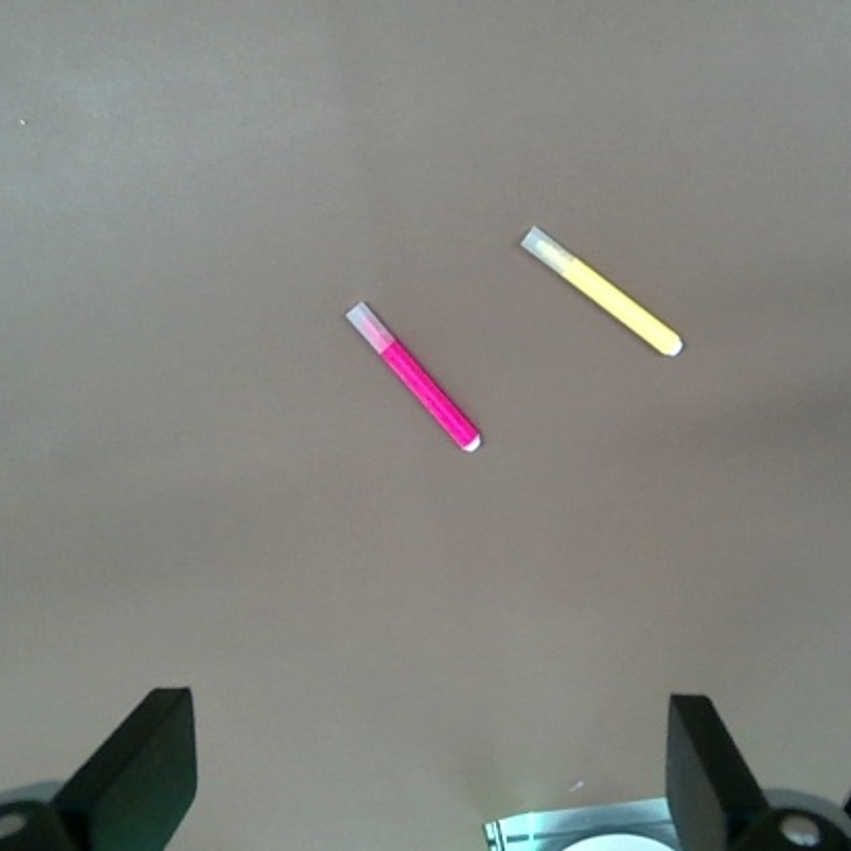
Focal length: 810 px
[request] Give me the fingertip distance to the yellow pen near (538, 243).
(A) 41cm
(B) 29cm
[reply] (A) 41cm
